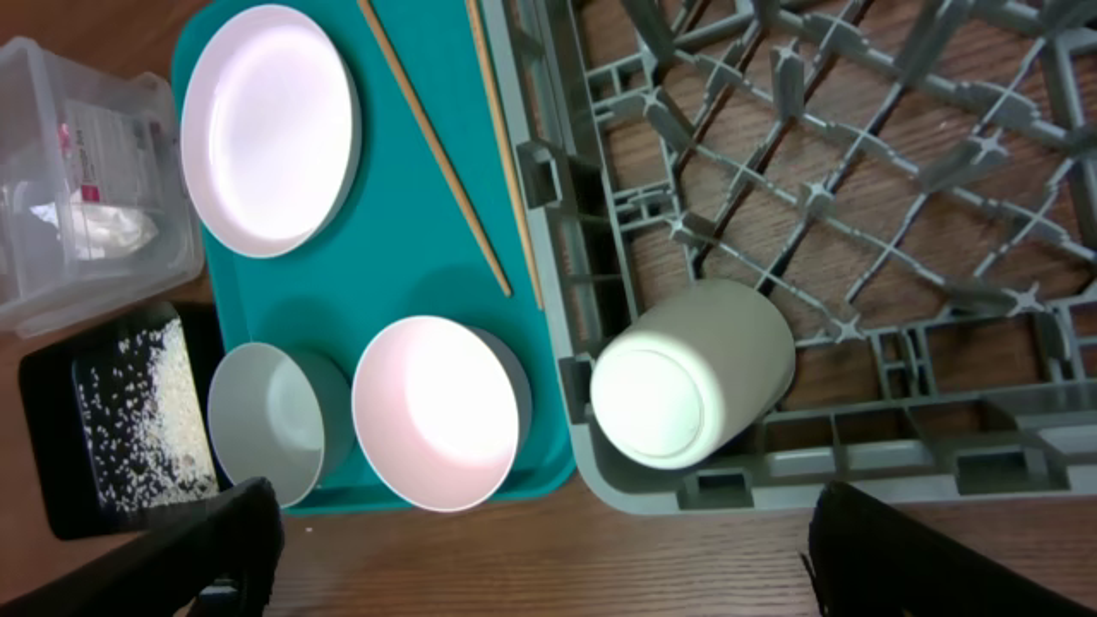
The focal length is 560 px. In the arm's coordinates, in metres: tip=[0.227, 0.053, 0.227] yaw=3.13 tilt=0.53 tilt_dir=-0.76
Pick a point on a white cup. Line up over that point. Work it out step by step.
White cup: pixel (695, 369)
Going straight down, the gripper lands at: (673, 378)
Offset right in the picture ≈ 0.008 m
Offset up in the picture ≈ 0.004 m
Picture right, in the arm's axes = (cos(yaw), sin(yaw)) = (cos(3.13), sin(3.13)) = (-1.000, 0.012)
Picture up, in the arm's axes = (-sin(yaw), cos(yaw)) = (-0.012, -1.000)
Move = offset right × picture right + offset up × picture up = 0.008 × (-1.000, 0.012) + 0.004 × (-0.012, -1.000) = (-0.008, -0.004) m
Goal = tip + move = (0.227, 0.053) + (-0.008, -0.004) = (0.219, 0.049) m
Length of the move = √((-0.008)² + (-0.004)²) = 0.009 m
Lined up to begin with (within 0.02 m)? 0.009 < 0.02, so yes
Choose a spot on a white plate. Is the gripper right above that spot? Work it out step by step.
White plate: pixel (271, 127)
Going straight down, the gripper lands at: (673, 378)
Offset right in the picture ≈ -0.336 m
Offset up in the picture ≈ 0.146 m
Picture right, in the arm's axes = (cos(yaw), sin(yaw)) = (cos(3.13), sin(3.13)) = (-1.000, 0.012)
Picture up, in the arm's axes = (-sin(yaw), cos(yaw)) = (-0.012, -1.000)
Move = offset right × picture right + offset up × picture up = -0.336 × (-1.000, 0.012) + 0.146 × (-0.012, -1.000) = (0.334, -0.150) m
Goal = tip + move = (0.227, 0.053) + (0.334, -0.150) = (0.561, -0.097) m
Length of the move = √(0.334² + (-0.150)²) = 0.366 m
Lined up (within 0.02 m)? 0.366 ≥ 0.02, so no
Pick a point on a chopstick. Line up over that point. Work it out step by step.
Chopstick: pixel (492, 264)
Going straight down, the gripper lands at: (673, 378)
Offset right in the picture ≈ -0.136 m
Offset up in the picture ≈ 0.040 m
Picture right, in the arm's axes = (cos(yaw), sin(yaw)) = (cos(3.13), sin(3.13)) = (-1.000, 0.012)
Picture up, in the arm's axes = (-sin(yaw), cos(yaw)) = (-0.012, -1.000)
Move = offset right × picture right + offset up × picture up = -0.136 × (-1.000, 0.012) + 0.040 × (-0.012, -1.000) = (0.136, -0.042) m
Goal = tip + move = (0.227, 0.053) + (0.136, -0.042) = (0.363, 0.011) m
Length of the move = √(0.136² + (-0.042)²) = 0.142 m
Lined up to begin with (within 0.02 m)? 0.142 ≥ 0.02, so no
